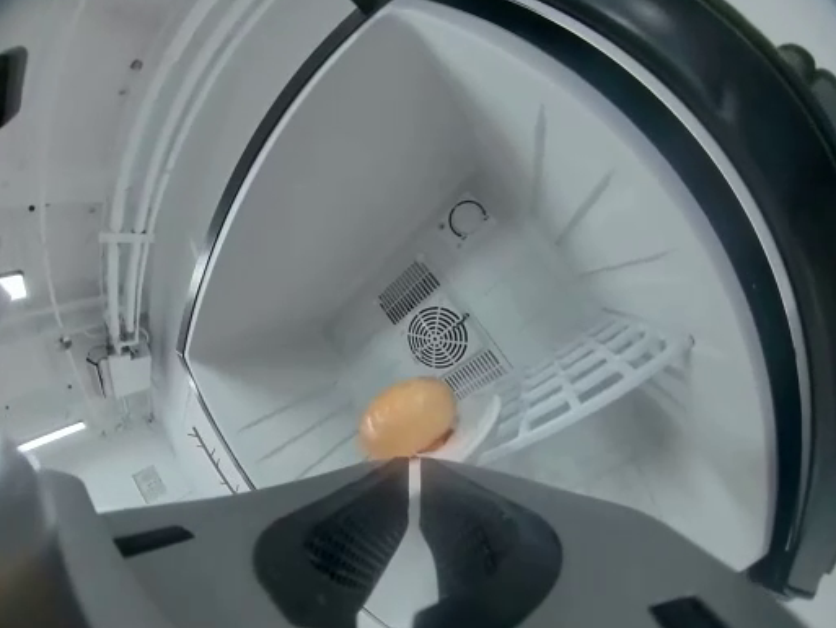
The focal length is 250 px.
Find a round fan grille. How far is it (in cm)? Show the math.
Position in the image: (435, 335)
Endpoints: (437, 307), (437, 367)
Size in pixels = 367 - 307 = 60 px
Actual size: about 7.9 cm
Distance from the camera = focal length * actual size / size in pixels = 250 * 7.9 / 60 = 32.9 cm
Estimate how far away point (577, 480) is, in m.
0.251
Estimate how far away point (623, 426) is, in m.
0.241
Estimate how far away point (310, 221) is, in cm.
19.2
